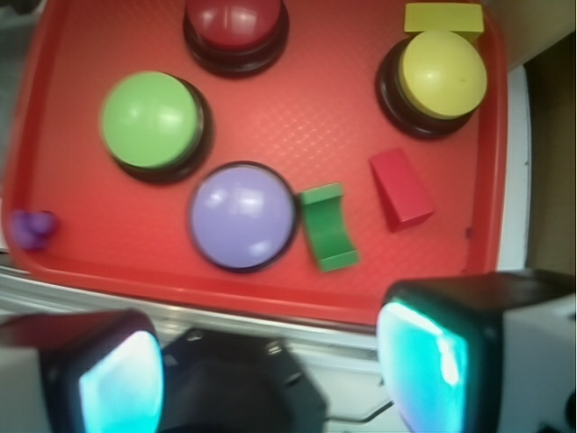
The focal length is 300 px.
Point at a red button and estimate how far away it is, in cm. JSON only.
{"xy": [227, 24], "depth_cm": 22.1}
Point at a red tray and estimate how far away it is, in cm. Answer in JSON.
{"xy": [305, 117], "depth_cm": 25.1}
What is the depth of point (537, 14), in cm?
20.0
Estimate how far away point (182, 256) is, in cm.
25.3
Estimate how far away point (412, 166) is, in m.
0.251
